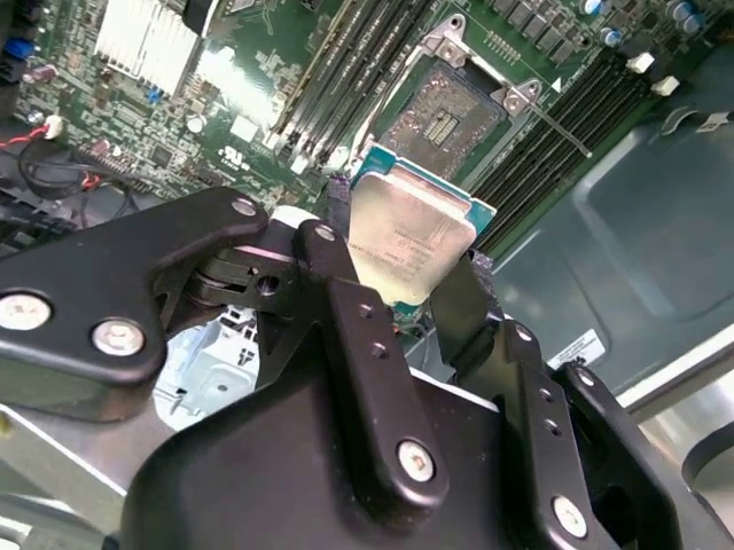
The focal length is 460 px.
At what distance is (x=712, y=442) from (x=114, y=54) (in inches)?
17.22

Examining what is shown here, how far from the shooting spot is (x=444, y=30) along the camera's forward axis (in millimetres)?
236

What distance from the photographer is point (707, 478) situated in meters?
0.299

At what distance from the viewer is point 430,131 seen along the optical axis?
0.265 metres

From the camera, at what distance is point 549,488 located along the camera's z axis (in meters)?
0.070

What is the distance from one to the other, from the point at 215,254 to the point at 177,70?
0.652 ft

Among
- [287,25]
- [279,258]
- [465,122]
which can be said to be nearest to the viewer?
[279,258]

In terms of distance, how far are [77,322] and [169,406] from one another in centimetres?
26.6

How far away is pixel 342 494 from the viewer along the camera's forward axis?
0.197 ft

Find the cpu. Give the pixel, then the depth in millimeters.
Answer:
(407, 236), 147 millimeters

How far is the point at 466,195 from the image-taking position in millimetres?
143

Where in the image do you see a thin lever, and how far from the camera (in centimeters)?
(561,131), 26.2 centimeters

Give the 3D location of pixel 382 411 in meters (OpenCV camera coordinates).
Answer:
(0.003, 0.020, 0.066)

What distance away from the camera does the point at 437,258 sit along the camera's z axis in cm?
15.1

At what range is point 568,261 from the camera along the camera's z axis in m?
0.256

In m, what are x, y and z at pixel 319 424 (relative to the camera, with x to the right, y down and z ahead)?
(-0.007, 0.023, 0.068)

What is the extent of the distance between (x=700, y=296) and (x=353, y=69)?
0.643ft

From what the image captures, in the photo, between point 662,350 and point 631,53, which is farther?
point 631,53

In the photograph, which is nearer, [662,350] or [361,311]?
[361,311]
